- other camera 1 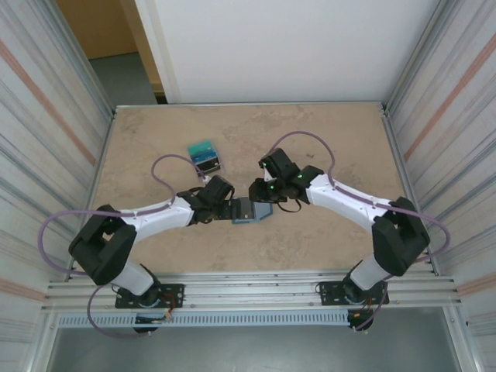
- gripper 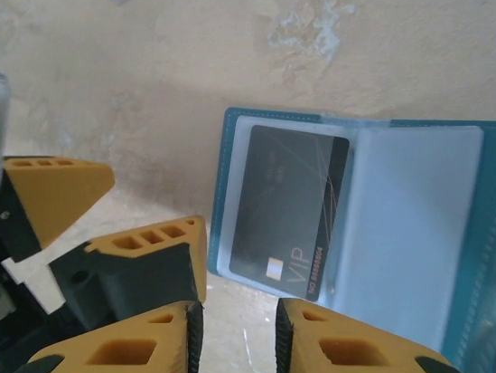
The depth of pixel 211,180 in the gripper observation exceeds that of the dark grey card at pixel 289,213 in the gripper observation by 1.5 inches.
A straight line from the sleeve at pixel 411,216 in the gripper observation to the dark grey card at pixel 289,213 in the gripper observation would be 2.3 inches long.
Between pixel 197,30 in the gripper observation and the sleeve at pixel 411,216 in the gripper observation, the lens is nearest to the sleeve at pixel 411,216 in the gripper observation.
